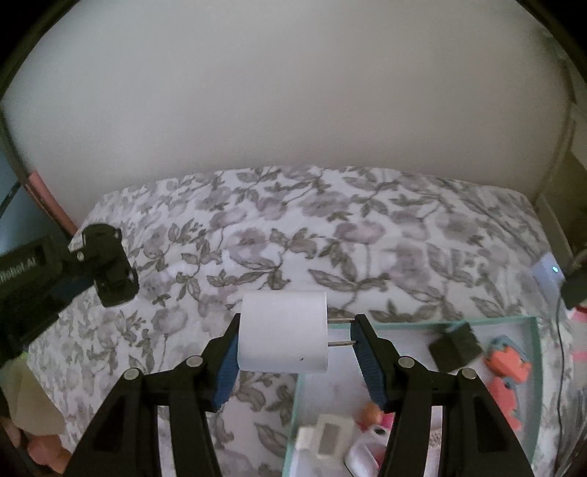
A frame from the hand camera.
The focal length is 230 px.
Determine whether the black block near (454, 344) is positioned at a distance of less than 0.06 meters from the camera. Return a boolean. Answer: false
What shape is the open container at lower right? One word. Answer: Rectangular
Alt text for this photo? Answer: A black gripper holds a white object above a patterned cloth, near an open container of small items.
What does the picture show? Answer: A gripper's black fingers are around a white object over a floral-covered surface, with a container of assorted items at lower right and a plain wall behind.
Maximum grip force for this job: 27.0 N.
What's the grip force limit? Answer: 27.0 N
